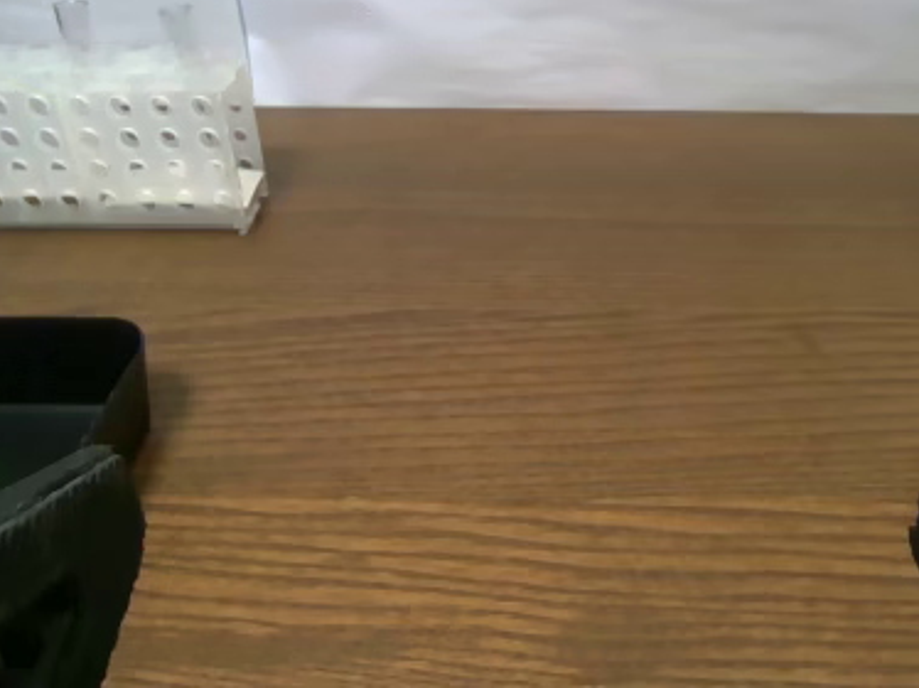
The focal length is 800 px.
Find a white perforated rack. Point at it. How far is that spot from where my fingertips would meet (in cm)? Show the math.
Where the fingertips would meet: at (532, 491), depth ≈ 9.8 cm
White perforated rack: at (67, 136), depth ≈ 43.8 cm
Forward = object depth − fingertip depth = 43.8 − 9.8 = 34.0 cm
Right of the fingertips ≈ -25.4 cm
Down from the fingertips ≈ -9.4 cm
Distance = √(forward² + right² + down²) = √(34.0² + (-25.4)² + (-9.4)²) = 43.5 cm
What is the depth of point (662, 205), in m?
0.505
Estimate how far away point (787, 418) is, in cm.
34.8
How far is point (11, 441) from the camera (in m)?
0.326
